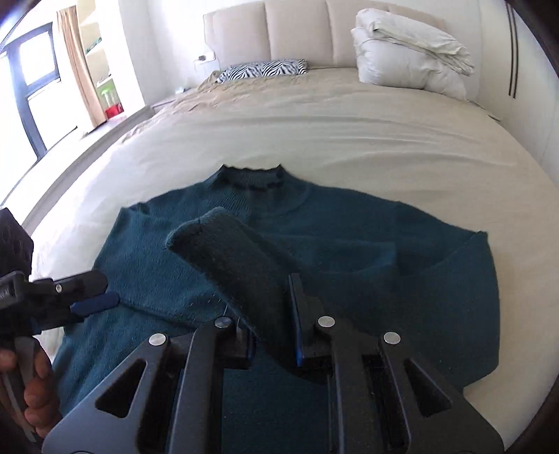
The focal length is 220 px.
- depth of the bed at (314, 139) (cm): 40.5
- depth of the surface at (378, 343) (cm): 6.9
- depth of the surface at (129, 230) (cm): 28.7
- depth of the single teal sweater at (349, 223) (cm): 24.5
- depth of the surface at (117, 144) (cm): 66.1
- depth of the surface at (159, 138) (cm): 57.0
